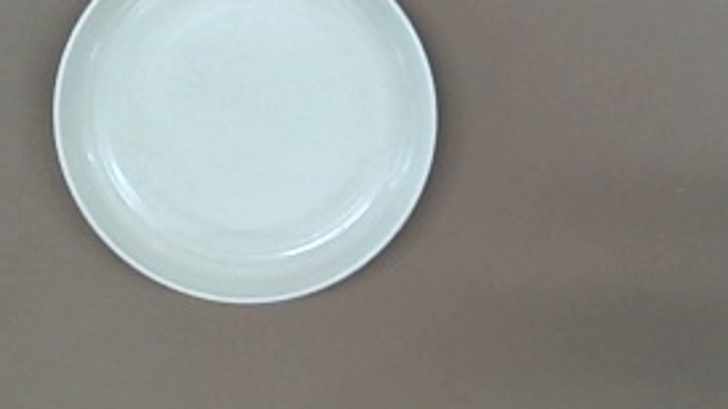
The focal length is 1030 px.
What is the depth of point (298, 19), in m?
0.54
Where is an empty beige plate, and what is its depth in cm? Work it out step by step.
Pixel: (245, 118)
Opposite edges: (54, 116), (437, 116)
Apparent size = 437 - 54 = 383 px
Physical size ≈ 19.9 cm
Distance = focal length · physical size / apparent size = 1030 · 19.9 / 383 = 53.5 cm
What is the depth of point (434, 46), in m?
0.55
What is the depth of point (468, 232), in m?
0.57
